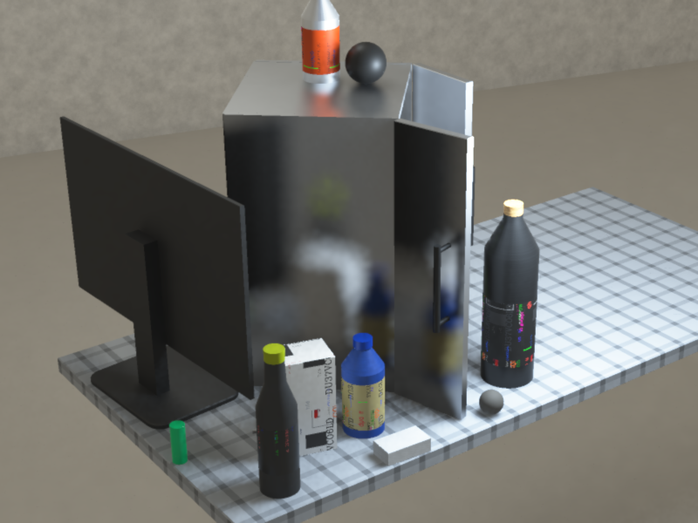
The vector from the bottle @ (509, 302) to the spot at pixel (434, 293) has a length of 0.18 m.
The depth of the cylinder @ (178, 442) is 2.02 m.
The distance from the spot at pixel (36, 104) to the ball @ (366, 63) is 3.37 m.
The depth of the ball @ (366, 63) is 2.13 m.
Comparing the bottle @ (509, 302) and the spot at pixel (683, 157), the smaller distance from the camera belongs to the bottle @ (509, 302).
